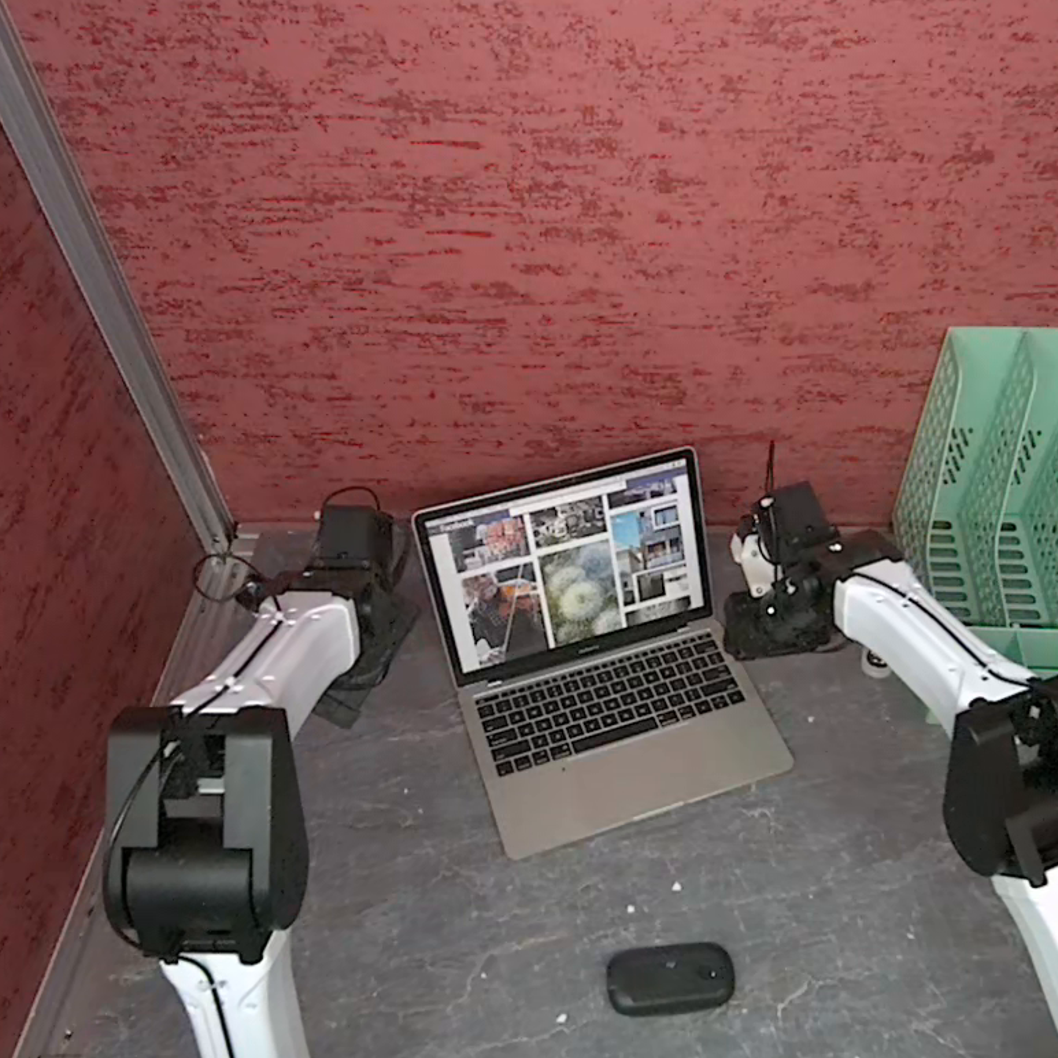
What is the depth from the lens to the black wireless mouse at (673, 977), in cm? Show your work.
True size ≈ 11.3 cm
Edge pixels: (609, 977), (737, 977)
Apparent size = 737 - 609 = 128 px
Focal length ≈ 990 px
Depth = focal length * true size / apparent size = 990 * 11.3 / 128 = 87.4 cm
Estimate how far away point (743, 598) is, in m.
0.99
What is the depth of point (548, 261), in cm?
98.8
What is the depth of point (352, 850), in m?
0.96
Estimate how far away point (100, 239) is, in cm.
95.8
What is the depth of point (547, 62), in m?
0.84
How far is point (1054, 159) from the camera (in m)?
0.91
